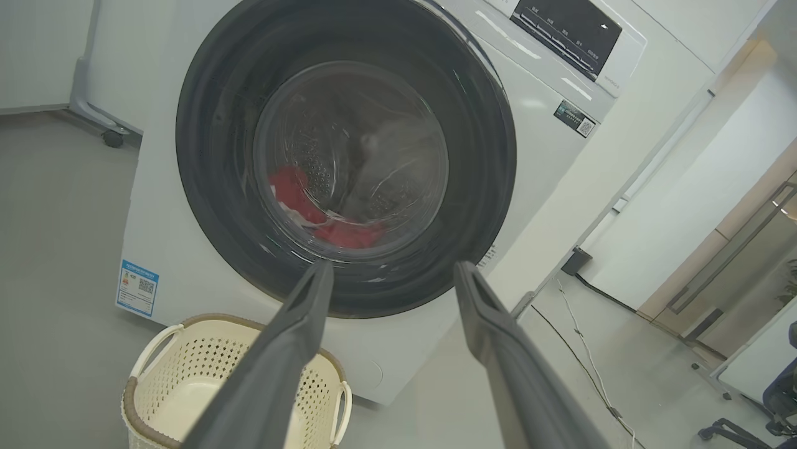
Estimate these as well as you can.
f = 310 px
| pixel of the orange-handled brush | Not visible. |
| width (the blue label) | 6.4 cm. |
